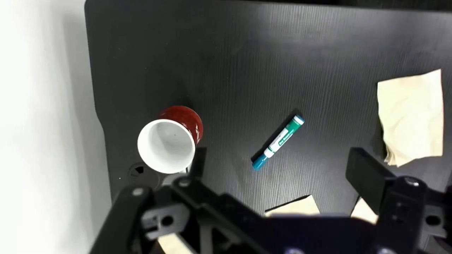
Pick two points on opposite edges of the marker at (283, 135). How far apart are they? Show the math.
Actual size ≈ 12.9 cm
Edge pixels: (253, 167), (301, 117)
Apparent size = √((301 - 253)² + (167 - 117)²) = 69 px
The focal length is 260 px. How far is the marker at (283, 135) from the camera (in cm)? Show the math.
Depth = focal length × actual size / apparent size = 260 × 12.9 / 69 = 48.6 cm
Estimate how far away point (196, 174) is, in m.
0.125
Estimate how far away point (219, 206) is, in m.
0.091
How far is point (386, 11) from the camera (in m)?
0.409
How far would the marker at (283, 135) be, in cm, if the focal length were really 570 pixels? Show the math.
Depth = focal length × actual size / apparent size = 570 × 12.9 / 69 = 106.6 cm
